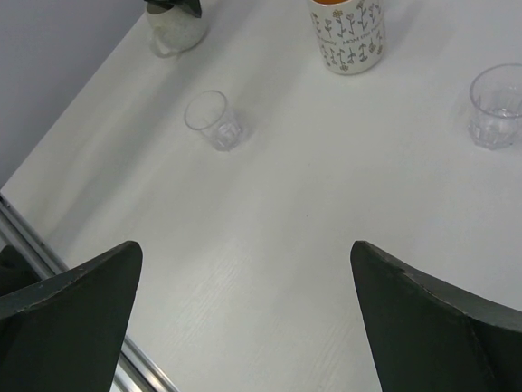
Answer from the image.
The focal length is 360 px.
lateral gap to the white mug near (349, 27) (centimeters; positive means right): 12
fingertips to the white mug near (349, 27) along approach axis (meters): 0.34
